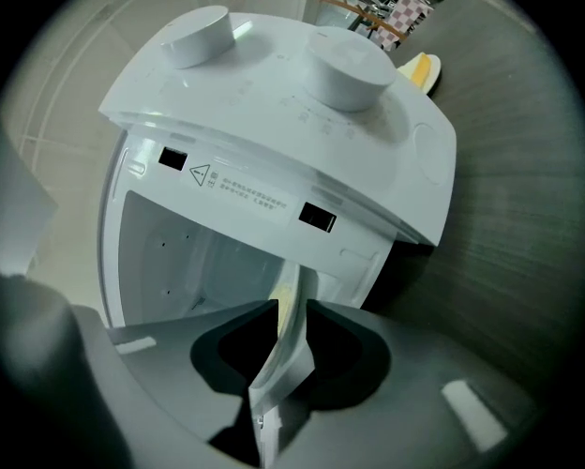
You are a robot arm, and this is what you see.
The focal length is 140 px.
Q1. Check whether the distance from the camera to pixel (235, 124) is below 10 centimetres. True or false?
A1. True

